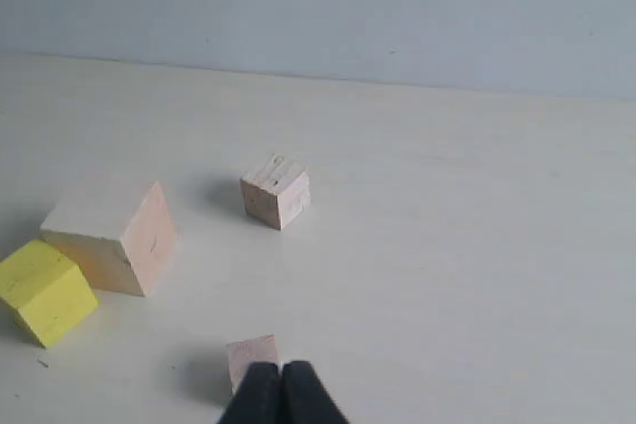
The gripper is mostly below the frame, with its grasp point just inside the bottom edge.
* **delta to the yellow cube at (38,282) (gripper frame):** 193 mm to the left, then 115 mm down, then 328 mm forward
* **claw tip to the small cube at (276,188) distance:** 422 mm
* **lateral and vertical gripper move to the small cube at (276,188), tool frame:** 7 mm to the right, then 58 mm down
